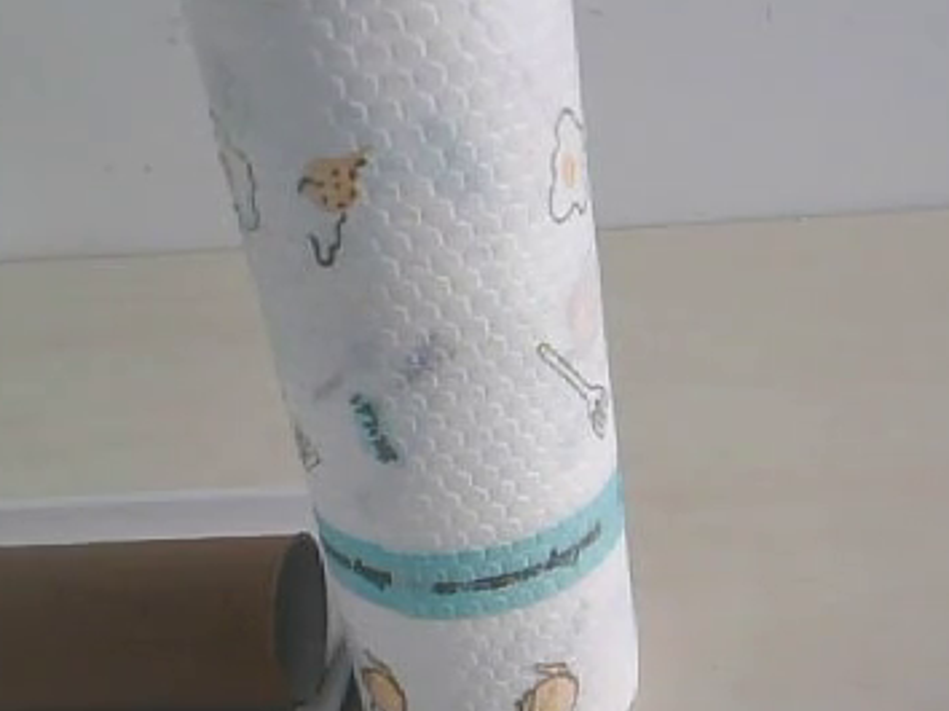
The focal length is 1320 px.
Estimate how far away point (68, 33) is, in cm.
64.0
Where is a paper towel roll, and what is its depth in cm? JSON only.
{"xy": [392, 76], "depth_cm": 25.8}
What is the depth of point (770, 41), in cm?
62.1
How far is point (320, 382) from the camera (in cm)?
30.2
